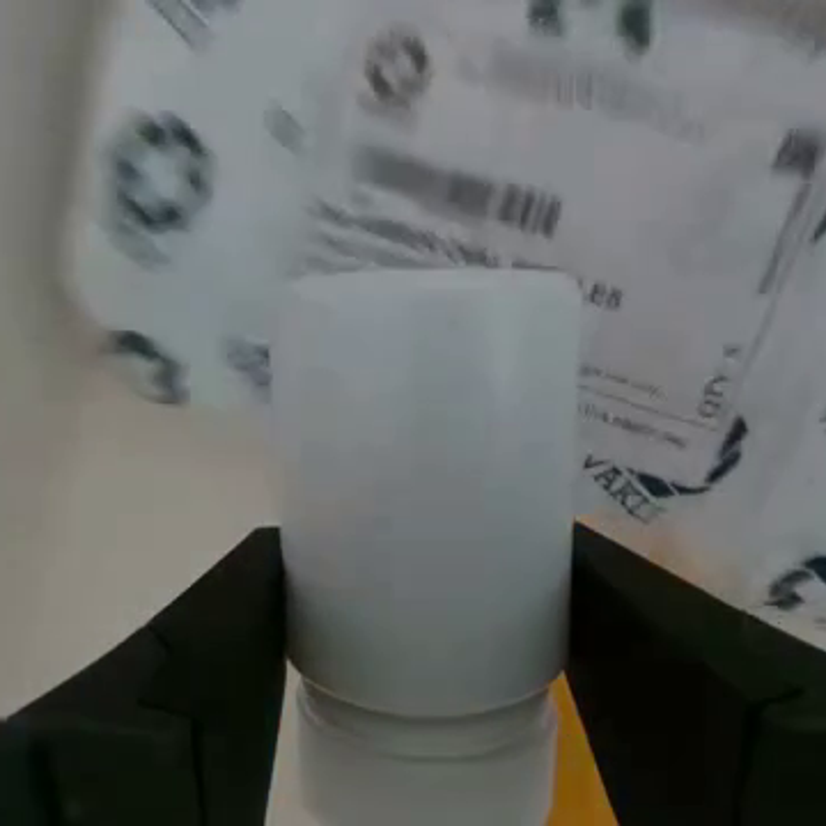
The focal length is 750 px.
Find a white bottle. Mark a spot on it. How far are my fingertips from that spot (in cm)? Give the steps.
Where the fingertips would meet: pixel (412, 551), depth ≈ 11.0 cm
White bottle: pixel (425, 356), depth ≈ 8.1 cm
Ahead = object depth - fingertip depth = 8.1 - 11.0 = -2.9 cm
Right of the fingertips ≈ -0.1 cm
Down from the fingertips ≈ -2.6 cm
Straight-line distance = √(ahead² + right² + down²) = √((-2.9)² + (-0.1)² + (-2.6)²) = 3.9 cm
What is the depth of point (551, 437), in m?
0.088
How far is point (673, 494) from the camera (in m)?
0.154
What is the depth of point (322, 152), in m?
0.157
